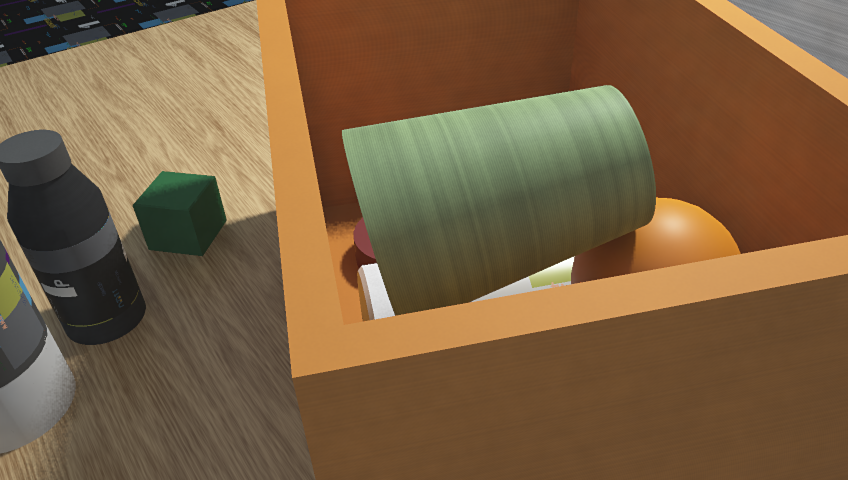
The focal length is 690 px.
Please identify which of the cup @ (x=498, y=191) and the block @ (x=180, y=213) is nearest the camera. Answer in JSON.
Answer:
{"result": "cup"}
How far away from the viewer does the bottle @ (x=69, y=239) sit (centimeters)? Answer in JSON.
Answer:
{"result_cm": 34.2}
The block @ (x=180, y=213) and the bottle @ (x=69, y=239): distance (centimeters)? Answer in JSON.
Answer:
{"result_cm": 8.5}
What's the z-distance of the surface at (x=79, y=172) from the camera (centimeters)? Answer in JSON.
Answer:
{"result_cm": 34.9}
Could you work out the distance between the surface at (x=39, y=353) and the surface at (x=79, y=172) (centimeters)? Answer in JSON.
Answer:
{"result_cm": 9.0}
